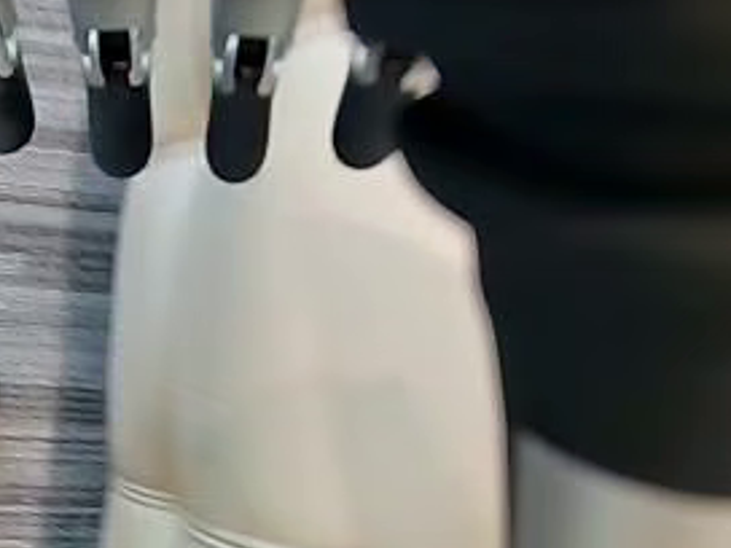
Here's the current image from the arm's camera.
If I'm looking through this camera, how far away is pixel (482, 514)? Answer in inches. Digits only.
11.2
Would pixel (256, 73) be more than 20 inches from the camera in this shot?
no
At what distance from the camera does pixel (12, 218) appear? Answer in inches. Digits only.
23.4
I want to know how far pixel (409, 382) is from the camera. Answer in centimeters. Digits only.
28.9
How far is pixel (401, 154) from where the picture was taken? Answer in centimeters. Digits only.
6.9
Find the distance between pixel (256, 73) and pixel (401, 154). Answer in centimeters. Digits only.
10.5
